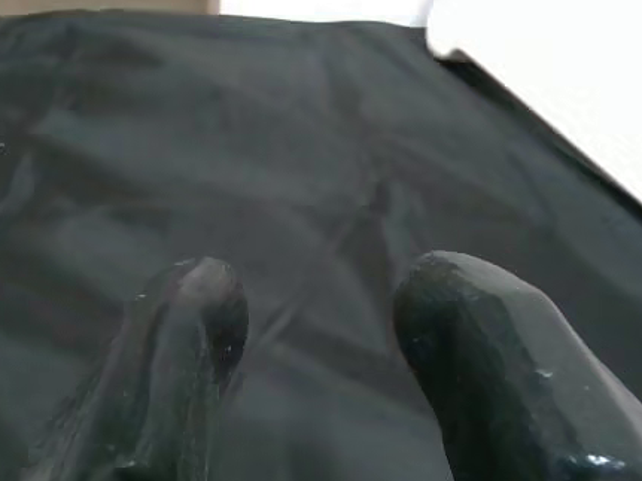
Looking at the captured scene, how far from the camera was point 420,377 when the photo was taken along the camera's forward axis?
95 mm

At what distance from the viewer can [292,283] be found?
285 millimetres

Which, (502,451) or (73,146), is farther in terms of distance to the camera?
(73,146)

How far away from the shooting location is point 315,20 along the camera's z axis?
0.533 m

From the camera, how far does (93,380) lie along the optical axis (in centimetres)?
6.6

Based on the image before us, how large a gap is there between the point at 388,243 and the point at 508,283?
0.805 ft

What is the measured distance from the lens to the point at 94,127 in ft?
1.190

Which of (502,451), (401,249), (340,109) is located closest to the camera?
(502,451)

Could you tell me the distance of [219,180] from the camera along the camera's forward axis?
34.9 centimetres

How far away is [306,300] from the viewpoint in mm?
276

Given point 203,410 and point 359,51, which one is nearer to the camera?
point 203,410

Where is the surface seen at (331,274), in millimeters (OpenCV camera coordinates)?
(5, 17, 295)

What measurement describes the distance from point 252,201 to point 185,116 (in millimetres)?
98

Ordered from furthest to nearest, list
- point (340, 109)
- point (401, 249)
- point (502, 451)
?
point (340, 109) → point (401, 249) → point (502, 451)

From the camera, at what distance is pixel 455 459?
0.270 feet

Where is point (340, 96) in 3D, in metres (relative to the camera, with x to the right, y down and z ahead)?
(0.014, -0.110, 0.464)

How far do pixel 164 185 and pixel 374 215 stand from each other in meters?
0.119

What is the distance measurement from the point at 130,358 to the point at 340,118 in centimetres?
38.4

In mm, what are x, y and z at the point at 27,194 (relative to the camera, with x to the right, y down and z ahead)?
(-152, -24, 303)

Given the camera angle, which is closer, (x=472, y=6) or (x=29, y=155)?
(x=29, y=155)

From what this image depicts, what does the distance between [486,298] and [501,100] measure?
1.454 ft

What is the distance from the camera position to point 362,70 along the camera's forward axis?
1.645 ft

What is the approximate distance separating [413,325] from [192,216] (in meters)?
0.237
